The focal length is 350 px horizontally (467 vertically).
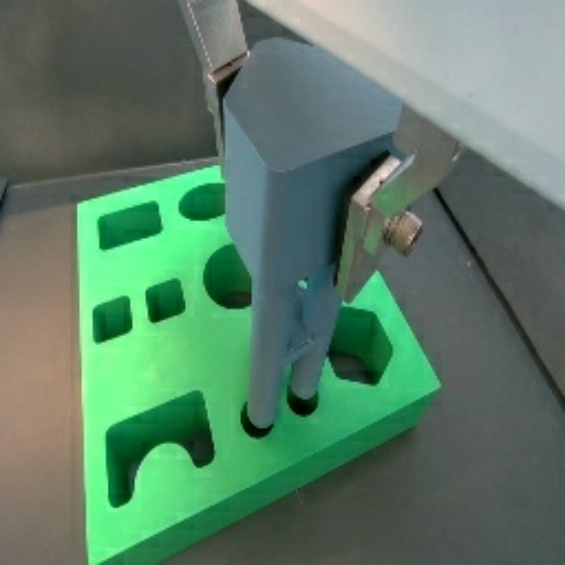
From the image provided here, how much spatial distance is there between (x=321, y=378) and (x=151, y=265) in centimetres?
15.0

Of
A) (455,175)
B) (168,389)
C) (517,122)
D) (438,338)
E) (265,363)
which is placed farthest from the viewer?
(455,175)

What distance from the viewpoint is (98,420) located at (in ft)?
0.70

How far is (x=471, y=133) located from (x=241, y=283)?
266 millimetres

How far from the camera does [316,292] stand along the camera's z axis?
168 millimetres

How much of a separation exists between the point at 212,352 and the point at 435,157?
0.606 ft

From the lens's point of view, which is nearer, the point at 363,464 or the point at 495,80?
the point at 495,80

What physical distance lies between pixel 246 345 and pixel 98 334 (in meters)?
0.11

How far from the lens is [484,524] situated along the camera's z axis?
240 millimetres

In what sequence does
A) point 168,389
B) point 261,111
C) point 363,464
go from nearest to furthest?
point 261,111 → point 168,389 → point 363,464

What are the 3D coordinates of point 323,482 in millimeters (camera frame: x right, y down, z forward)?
(34, 109, 250)

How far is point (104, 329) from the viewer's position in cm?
26.8

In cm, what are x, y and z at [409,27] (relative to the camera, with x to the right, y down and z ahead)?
(2.6, -3.8, 6.7)

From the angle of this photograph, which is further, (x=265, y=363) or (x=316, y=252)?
(x=265, y=363)

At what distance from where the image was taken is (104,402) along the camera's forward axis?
0.22 meters

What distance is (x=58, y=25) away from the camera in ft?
1.11

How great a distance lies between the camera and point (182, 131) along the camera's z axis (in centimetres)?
41.2

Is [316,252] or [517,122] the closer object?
[517,122]

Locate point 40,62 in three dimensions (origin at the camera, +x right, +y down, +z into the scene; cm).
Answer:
(-24.0, -16.9, 34.9)

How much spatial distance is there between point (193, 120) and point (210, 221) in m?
0.15

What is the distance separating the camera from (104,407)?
0.719 feet

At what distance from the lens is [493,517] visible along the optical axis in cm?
24.3

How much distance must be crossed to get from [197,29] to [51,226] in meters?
0.32
